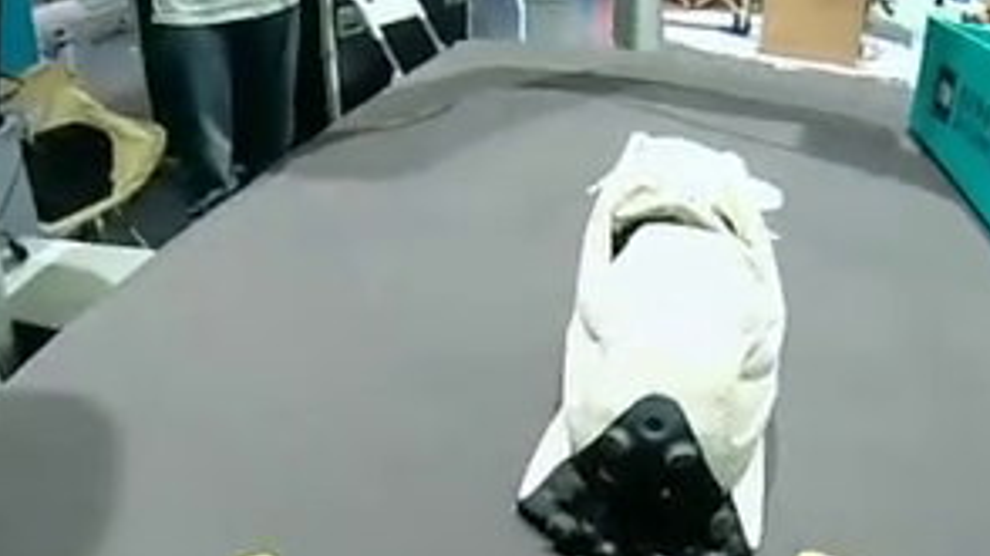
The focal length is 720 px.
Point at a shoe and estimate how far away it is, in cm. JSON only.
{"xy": [644, 480], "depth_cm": 21.3}
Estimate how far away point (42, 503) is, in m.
0.253
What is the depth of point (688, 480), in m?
0.211
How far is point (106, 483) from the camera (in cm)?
26.9
